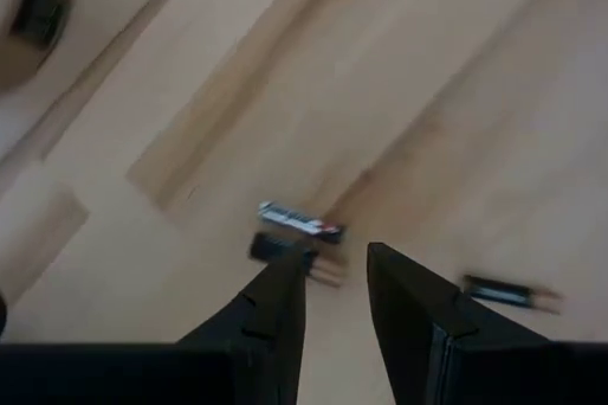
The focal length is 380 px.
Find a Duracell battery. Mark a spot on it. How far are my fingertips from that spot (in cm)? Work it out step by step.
Where the fingertips would meet: pixel (331, 262), depth ≈ 11.0 cm
Duracell battery: pixel (512, 294), depth ≈ 18.4 cm
Ahead = object depth − fingertip depth = 18.4 − 11.0 = 7.4 cm
Right of the fingertips ≈ 9.5 cm
Down from the fingertips ≈ 2.9 cm
Distance = √(ahead² + right² + down²) = √(7.4² + 9.5² + 2.9²) = 12.4 cm
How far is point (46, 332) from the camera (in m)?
0.219
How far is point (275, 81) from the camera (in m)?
0.198
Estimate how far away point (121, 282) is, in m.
0.212
